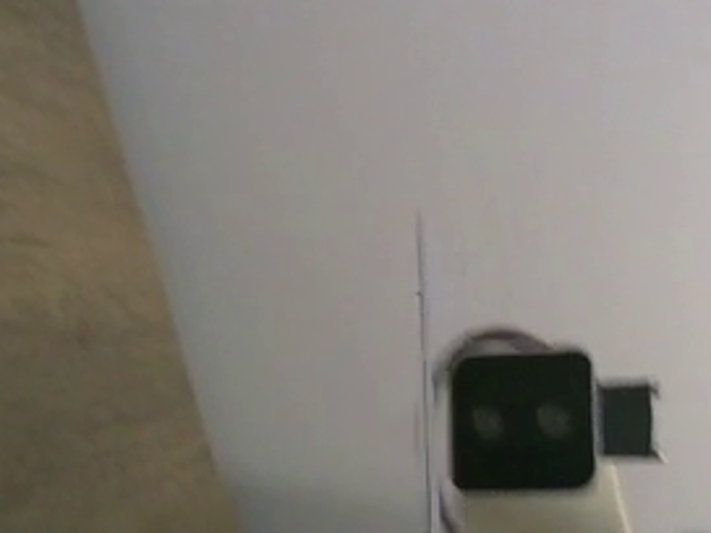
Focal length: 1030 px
Depth to point (228, 178), please.
Answer: ~78.1 centimeters
Measure point (228, 178) to point (573, 259), straight line.
Answer: ~26.2 centimeters
Which of these two is further from the camera: point (636, 53), point (113, 380)?
Answer: point (636, 53)
whats closer to the camera point (636, 257) or point (14, 463)
Answer: point (14, 463)
